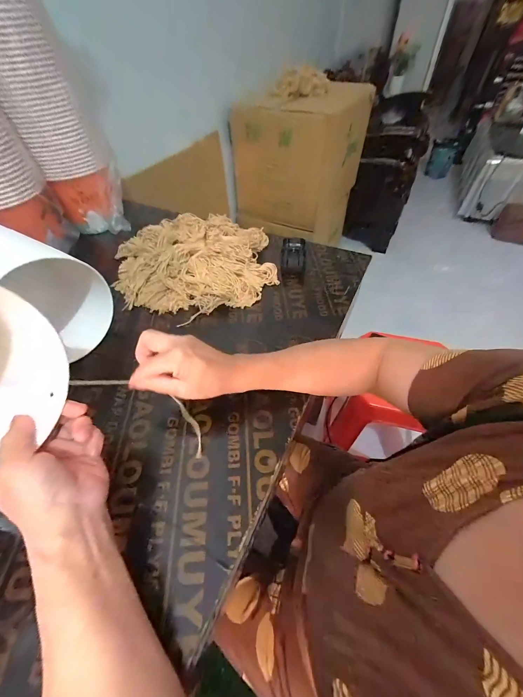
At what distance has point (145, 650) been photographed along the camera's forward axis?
0.203m

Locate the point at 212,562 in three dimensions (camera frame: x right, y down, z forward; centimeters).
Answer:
(-4.9, 21.4, 26.9)

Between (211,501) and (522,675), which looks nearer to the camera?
(522,675)

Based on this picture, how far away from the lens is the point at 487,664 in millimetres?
128

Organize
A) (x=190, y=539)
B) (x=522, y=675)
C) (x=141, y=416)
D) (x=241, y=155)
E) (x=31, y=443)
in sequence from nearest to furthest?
1. (x=522, y=675)
2. (x=31, y=443)
3. (x=190, y=539)
4. (x=141, y=416)
5. (x=241, y=155)

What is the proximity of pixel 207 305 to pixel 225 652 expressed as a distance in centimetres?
55.1

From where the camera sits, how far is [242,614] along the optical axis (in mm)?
414

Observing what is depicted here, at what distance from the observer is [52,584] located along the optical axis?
0.196m

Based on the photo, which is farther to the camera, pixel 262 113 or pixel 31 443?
pixel 262 113

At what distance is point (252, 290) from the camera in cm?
51.8

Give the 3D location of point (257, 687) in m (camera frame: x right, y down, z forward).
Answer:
(-0.005, 0.484, 0.384)

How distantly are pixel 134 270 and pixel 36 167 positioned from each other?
26.4 centimetres

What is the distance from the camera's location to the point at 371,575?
21.5cm

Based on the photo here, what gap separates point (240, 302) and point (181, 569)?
39.2 centimetres

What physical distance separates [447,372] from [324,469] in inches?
13.96

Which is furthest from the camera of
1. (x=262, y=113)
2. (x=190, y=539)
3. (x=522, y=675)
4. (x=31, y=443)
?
(x=262, y=113)

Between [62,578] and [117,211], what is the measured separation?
2.307 feet

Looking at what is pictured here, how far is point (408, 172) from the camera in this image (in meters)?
2.221

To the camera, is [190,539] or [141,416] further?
[141,416]

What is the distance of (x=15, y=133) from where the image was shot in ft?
1.525

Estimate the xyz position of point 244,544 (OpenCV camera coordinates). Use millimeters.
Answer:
(-18, 203, 278)

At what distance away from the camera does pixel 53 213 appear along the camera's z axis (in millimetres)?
576

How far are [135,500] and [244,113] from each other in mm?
1308
